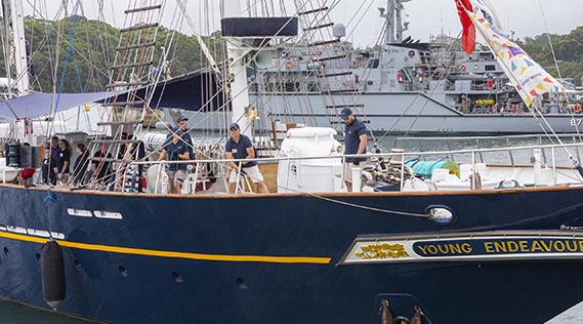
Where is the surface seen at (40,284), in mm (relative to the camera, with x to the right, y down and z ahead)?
(-4542, 2217, 16017)

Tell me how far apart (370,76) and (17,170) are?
2457 inches

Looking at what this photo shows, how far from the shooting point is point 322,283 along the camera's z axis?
39.4 ft

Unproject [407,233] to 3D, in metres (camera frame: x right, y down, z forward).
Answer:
(1.48, 0.91, 11.22)

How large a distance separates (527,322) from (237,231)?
4.10m

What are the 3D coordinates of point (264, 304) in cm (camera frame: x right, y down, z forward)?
(-38, 203, 1255)

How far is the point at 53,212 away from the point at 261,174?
3.82 m

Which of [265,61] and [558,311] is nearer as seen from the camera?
[558,311]

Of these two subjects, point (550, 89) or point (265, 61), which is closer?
point (550, 89)

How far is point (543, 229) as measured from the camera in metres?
10.6

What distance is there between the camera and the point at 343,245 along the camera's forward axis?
11.7 m

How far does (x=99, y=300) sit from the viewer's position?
14805mm

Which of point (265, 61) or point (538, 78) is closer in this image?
point (538, 78)

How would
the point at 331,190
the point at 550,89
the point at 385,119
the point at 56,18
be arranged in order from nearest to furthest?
the point at 550,89 < the point at 331,190 < the point at 56,18 < the point at 385,119

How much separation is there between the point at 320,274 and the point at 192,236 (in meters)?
2.06

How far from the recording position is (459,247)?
10.9 metres

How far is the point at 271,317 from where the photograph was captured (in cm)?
1267

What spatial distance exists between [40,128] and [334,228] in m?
12.2

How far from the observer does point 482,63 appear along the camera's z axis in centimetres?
7853

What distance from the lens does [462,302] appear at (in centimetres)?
1150

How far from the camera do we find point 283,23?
47.3ft

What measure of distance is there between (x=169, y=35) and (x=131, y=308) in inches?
273

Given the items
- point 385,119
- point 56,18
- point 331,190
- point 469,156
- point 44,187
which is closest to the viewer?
point 331,190
